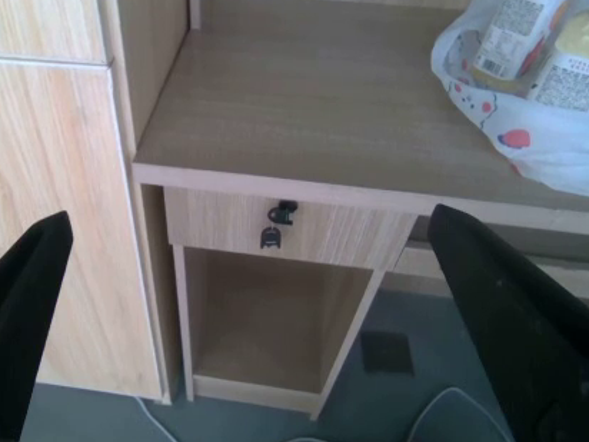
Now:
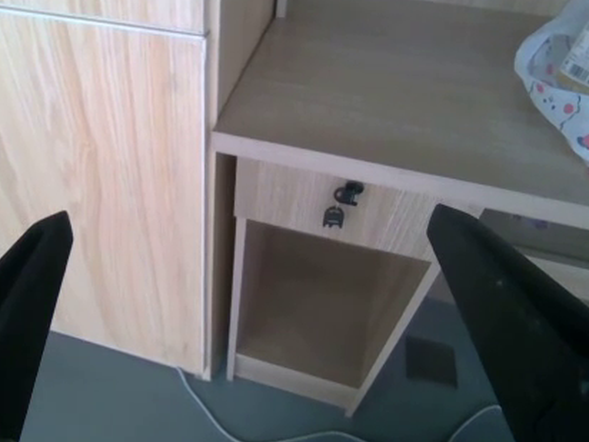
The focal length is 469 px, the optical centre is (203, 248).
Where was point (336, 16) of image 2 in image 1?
[253, 23]
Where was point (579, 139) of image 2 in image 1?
[499, 137]
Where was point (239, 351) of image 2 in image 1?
[196, 372]
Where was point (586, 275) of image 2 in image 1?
hidden
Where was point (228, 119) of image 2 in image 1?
[148, 147]
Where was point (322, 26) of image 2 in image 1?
[239, 35]
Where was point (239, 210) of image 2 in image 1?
[174, 238]
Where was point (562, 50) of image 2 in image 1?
[473, 46]
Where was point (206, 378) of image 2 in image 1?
[166, 402]
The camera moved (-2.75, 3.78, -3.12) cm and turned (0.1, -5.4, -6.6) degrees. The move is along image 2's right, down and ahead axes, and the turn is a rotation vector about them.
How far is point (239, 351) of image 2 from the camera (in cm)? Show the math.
Same point in image 1: (196, 372)
Lens distortion: small
With the camera's turn undone = (196, 372) rotated by (-0.1, 5.4, 6.6) degrees = (226, 374)
Shift in y = 374 − 351 = 23 px
Pixels from centre = 374 − 248 = 126 px
Depth = (focal length × move down − pixels from centre × move ahead) / shift = (469 × 3.78 − 126 × (-3.12)) / 23 = (1772.82 − (-393.12)) / 23 = 2165.94 / 23 = 94.2 cm
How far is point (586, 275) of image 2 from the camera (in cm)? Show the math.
Same point in image 1: hidden, so can't triangulate
Depth by eye ≈ 53.5 cm
